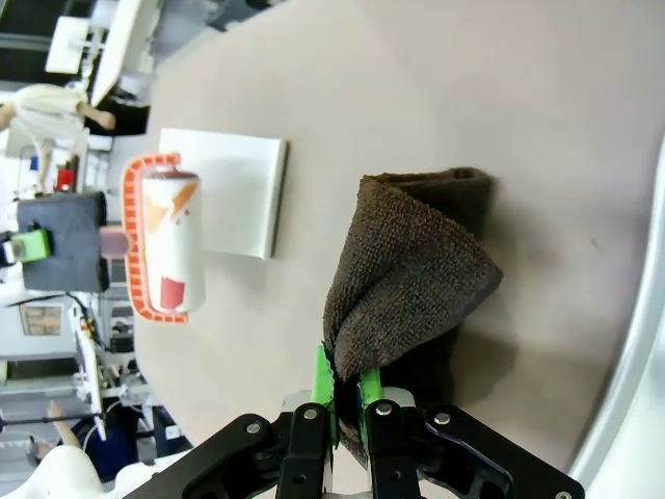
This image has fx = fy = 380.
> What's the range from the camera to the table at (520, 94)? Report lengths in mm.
180 millimetres
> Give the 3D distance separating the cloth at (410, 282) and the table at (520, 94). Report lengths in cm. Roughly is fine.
14 centimetres
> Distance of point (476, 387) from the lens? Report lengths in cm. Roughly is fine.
20 centimetres
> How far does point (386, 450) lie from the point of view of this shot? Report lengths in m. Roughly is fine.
0.08 metres
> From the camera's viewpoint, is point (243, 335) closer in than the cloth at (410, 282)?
Nope
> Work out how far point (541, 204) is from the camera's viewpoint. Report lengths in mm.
174 millimetres
